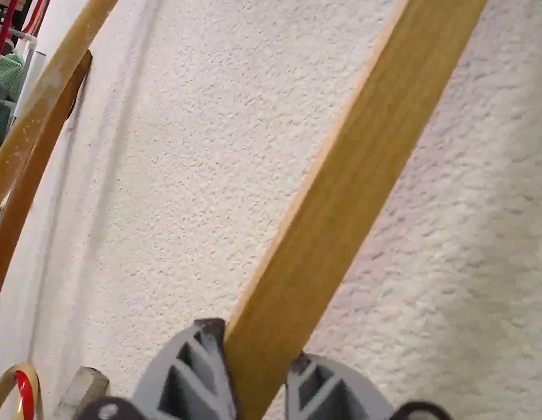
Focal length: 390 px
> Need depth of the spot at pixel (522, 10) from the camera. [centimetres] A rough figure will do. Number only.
12
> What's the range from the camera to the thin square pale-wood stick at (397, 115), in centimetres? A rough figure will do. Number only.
10
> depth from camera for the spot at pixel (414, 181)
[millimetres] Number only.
136
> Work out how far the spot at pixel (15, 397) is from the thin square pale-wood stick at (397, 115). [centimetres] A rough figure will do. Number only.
63
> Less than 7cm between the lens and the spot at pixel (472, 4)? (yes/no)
no
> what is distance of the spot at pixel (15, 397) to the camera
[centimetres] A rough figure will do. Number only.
50
